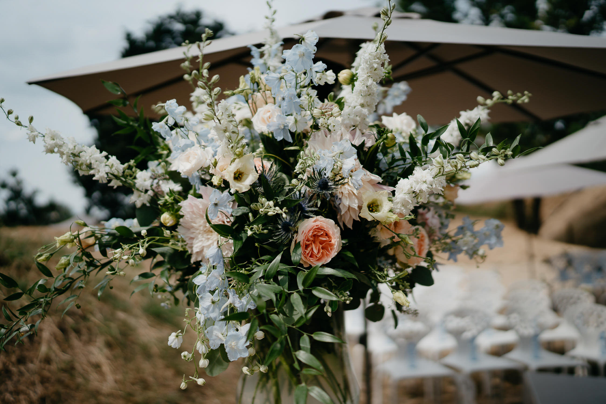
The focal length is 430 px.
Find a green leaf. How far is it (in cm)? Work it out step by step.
Location: (336, 272)
Endpoints: (317, 270), (357, 277)
Span in the image = √((357 - 317)² + (277 - 270)²) = 41 px
Physical span ≈ 5.5 cm
Depth = focal length · physical span / span in the image = 430 · 5.5 / 41 = 57.7 cm
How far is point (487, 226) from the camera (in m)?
0.819
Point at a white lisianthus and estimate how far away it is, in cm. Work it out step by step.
Location: (193, 160)
Endpoints: (173, 169), (212, 151)
Span in the image = √((212 - 173)² + (169 - 151)²) = 43 px
Physical span ≈ 6.6 cm
Depth = focal length · physical span / span in the image = 430 · 6.6 / 43 = 66.0 cm
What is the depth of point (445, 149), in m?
0.640
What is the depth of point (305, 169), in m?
0.620
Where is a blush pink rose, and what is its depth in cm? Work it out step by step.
Location: (317, 240)
Endpoints: (308, 266), (325, 218)
Span in the image = √((325 - 308)² + (266 - 218)²) = 51 px
Physical span ≈ 7.3 cm
Depth = focal length · physical span / span in the image = 430 · 7.3 / 51 = 61.5 cm
